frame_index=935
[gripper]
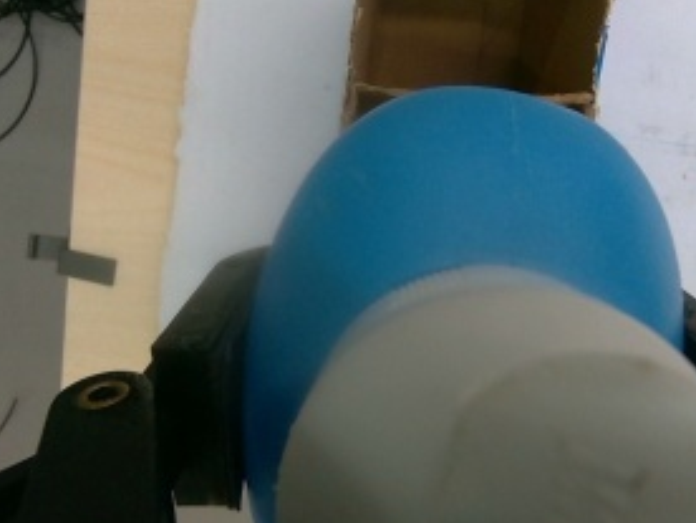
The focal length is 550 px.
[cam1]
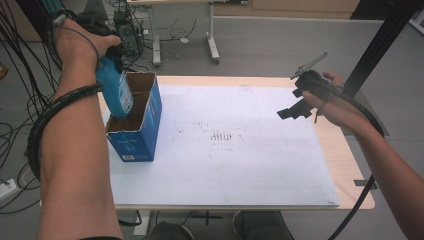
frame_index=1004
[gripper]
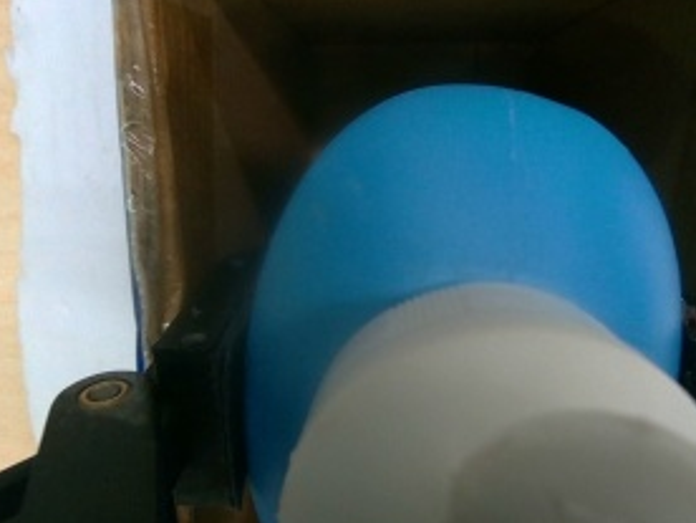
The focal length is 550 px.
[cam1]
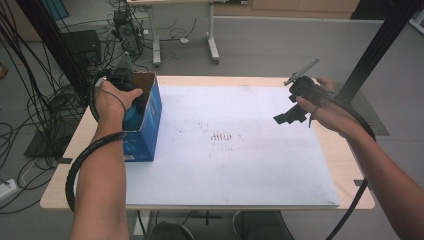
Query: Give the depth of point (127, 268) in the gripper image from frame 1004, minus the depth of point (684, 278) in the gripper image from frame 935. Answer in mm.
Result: -112 mm.
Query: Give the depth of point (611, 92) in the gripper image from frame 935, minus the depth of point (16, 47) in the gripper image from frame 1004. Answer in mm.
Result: 116 mm.
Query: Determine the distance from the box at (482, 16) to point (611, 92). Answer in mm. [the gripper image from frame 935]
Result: Approximately 102 mm.
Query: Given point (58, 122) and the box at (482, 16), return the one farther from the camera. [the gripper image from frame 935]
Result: Point (58, 122).
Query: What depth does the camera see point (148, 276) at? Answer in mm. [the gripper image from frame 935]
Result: Approximately 426 mm.
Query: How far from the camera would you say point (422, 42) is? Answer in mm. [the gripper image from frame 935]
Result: Approximately 364 mm.
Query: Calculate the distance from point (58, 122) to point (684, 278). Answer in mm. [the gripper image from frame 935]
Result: Approximately 1091 mm.
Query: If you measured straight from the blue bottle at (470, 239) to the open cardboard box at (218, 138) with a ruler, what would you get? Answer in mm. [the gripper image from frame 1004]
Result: Approximately 58 mm.
